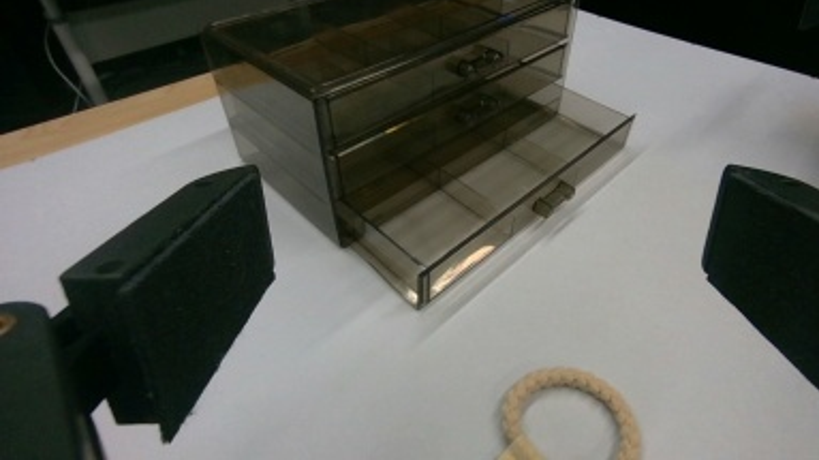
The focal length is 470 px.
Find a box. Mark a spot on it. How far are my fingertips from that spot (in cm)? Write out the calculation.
Where the fingertips would meet: pixel (494, 211), depth: about 11.2 cm
Box: pixel (407, 84), depth: about 26.1 cm
Ahead = object depth - fingertip depth = 26.1 - 11.2 = 14.9 cm
Right of the fingertips: about -3.6 cm
Down from the fingertips: about -6.9 cm
Straight-line distance = sqrt(ahead^2 + right^2 + down^2) = sqrt(14.9^2 + (-3.6)^2 + (-6.9)^2) = 16.8 cm
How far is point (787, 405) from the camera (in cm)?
21.8
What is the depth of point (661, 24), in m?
0.733
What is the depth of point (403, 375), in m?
0.228
